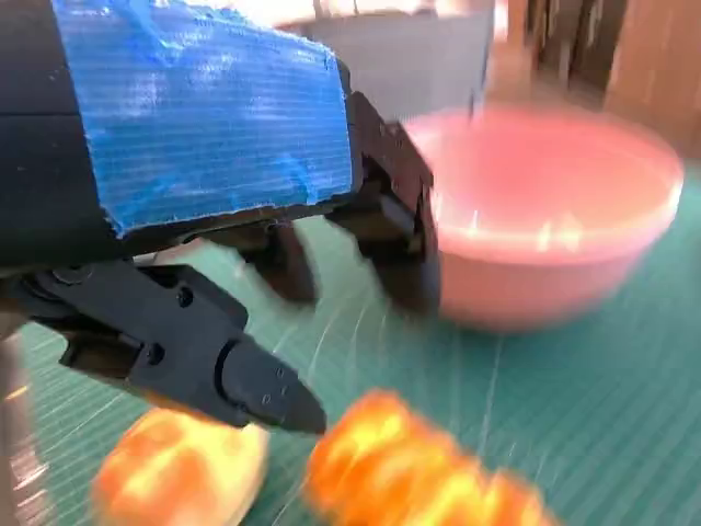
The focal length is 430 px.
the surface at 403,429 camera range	19.4 cm
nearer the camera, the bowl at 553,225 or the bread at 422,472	The bread
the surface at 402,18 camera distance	94.7 cm
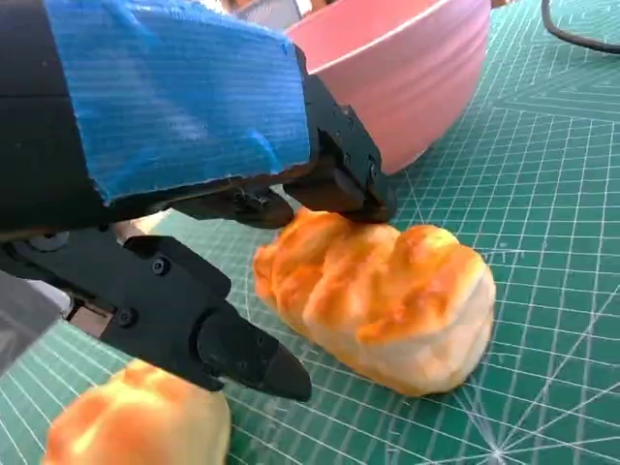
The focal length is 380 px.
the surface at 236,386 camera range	18.3 cm
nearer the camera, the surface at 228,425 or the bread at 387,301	The bread at 387,301
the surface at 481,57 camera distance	21.8 cm
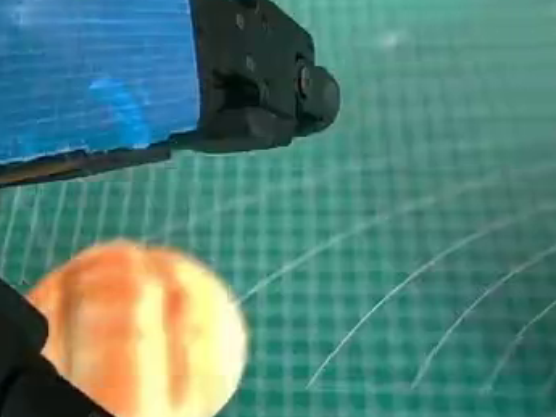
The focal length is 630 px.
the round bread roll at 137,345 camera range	19.5 cm
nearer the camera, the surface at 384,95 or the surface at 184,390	The surface at 184,390
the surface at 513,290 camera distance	25.6 cm
